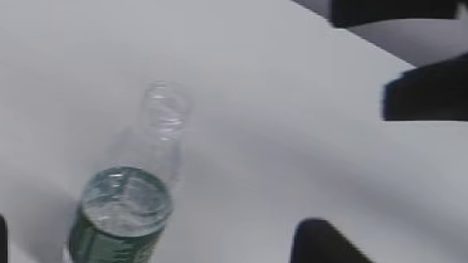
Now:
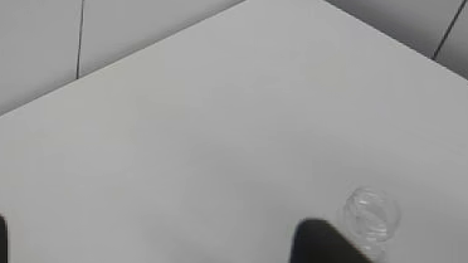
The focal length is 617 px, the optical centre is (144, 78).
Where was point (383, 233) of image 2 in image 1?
[176, 122]
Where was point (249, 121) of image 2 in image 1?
[67, 41]
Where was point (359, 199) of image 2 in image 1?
[154, 94]
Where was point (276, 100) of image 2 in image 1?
[94, 18]
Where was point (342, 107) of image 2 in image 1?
[160, 23]
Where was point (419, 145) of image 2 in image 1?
[230, 53]
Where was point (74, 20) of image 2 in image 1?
out of view
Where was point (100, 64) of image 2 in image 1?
out of view
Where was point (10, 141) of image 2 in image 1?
out of view
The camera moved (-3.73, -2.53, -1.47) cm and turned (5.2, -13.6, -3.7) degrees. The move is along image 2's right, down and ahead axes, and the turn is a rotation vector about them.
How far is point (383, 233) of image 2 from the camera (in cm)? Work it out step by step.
Match in image 1: (176, 122)
Lens distortion: small
Corrected for the turn = (176, 122) rotated by (-5.2, 13.6, 3.7) degrees = (324, 189)
Parallax in x = 324 - 383 = -59 px
Pixels from centre = 324 - 144 = 180 px
Depth = (focal length · move right - pixels from centre · move ahead) / parallax = (617 · (-3.73) - 180 · (-1.47)) / (-59) = (-2301.41 - (-264.6)) / (-59) = -2036.81 / (-59) = 34.5 cm
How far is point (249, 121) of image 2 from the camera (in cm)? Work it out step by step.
Match in image 1: (67, 41)
Lens distortion: small
Corrected for the turn = (67, 41) rotated by (-5.2, 13.6, 3.7) degrees = (215, 97)
Parallax in x = 215 - 249 = -34 px
Pixels from centre = 215 - 144 = 71 px
Depth = (focal length · move right - pixels from centre · move ahead) / parallax = (617 · (-3.73) - 71 · (-1.47)) / (-34) = (-2301.41 - (-104.37)) / (-34) = -2197.04 / (-34) = 64.6 cm
